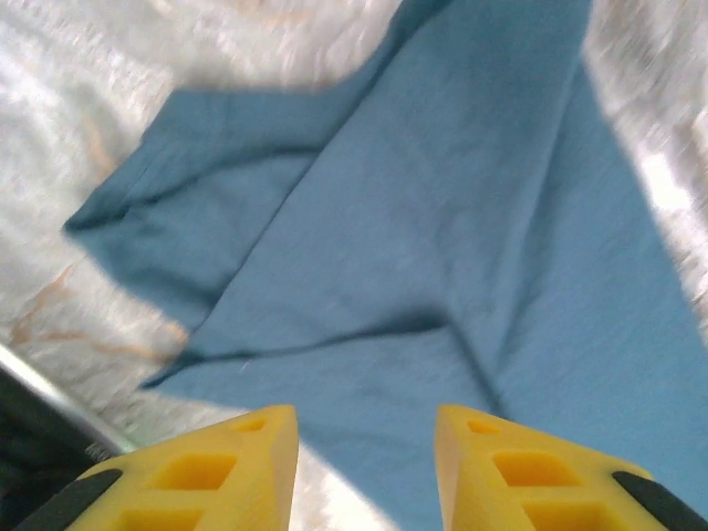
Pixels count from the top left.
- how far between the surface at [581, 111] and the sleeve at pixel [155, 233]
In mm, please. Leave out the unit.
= 205
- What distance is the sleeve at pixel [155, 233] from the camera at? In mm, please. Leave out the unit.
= 197
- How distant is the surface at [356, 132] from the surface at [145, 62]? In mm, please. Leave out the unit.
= 94
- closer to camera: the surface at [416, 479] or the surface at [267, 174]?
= surface at [267, 174]
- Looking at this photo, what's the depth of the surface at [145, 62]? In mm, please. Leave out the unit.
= 181
